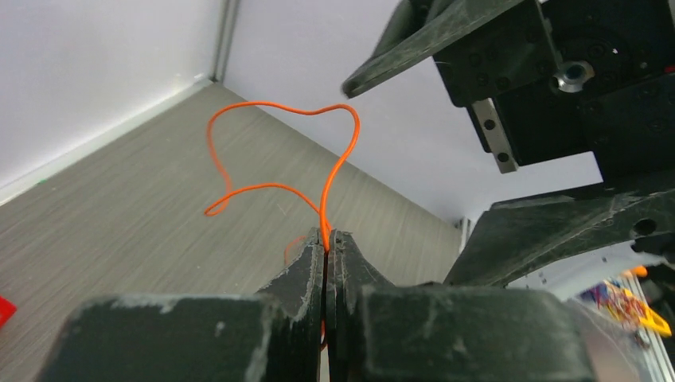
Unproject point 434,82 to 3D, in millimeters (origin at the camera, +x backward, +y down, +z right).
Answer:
(-712, -227, 201)

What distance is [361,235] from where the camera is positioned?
704mm

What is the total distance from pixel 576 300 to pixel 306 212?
709mm

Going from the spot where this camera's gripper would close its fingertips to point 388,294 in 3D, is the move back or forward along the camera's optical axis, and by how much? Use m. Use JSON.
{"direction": "back", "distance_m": 0.115}

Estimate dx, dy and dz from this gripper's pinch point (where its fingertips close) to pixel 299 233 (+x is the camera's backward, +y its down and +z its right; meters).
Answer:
(-0.497, 0.060, -0.068)

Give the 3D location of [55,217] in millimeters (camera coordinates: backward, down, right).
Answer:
(-491, 37, -407)

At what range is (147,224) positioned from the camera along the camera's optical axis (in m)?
0.54

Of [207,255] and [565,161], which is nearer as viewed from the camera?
[207,255]

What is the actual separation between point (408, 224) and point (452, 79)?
2.082 ft

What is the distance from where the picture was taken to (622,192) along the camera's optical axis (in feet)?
0.46

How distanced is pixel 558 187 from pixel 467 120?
25.2cm

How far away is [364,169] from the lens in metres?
0.86

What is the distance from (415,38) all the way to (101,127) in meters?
0.68

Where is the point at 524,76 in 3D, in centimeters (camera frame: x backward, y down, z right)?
(-15.6, -5.3, 8.6)

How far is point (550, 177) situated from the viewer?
29.31 inches

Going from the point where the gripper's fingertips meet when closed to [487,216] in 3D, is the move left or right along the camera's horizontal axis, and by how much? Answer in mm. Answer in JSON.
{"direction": "right", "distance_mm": 81}

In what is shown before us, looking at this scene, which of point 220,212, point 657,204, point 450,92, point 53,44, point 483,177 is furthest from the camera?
point 483,177

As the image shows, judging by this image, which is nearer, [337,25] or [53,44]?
[53,44]

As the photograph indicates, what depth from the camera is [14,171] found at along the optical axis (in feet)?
1.67

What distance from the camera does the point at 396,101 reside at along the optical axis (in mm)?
763

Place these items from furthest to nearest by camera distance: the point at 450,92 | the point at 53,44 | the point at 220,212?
the point at 220,212, the point at 53,44, the point at 450,92

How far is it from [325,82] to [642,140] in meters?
0.71

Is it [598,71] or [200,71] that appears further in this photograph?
[200,71]

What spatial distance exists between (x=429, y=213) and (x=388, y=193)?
115 millimetres

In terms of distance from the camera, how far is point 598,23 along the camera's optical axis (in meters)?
0.15

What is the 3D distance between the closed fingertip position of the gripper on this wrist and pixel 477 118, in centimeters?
10.3

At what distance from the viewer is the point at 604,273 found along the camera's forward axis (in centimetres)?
44.5
